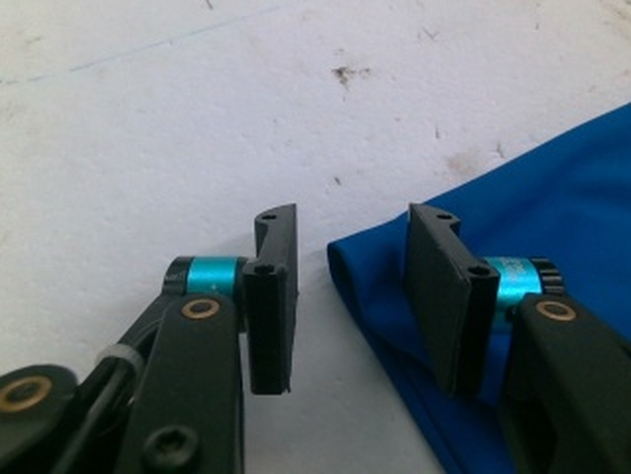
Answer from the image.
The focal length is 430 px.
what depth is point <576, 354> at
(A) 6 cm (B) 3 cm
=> A
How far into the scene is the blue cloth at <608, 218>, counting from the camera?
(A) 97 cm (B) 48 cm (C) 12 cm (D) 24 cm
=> C
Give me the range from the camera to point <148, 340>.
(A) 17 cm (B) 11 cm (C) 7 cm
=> C
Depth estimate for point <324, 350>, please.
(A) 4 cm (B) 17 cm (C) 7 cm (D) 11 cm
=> D
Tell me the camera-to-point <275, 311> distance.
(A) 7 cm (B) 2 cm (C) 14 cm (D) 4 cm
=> A
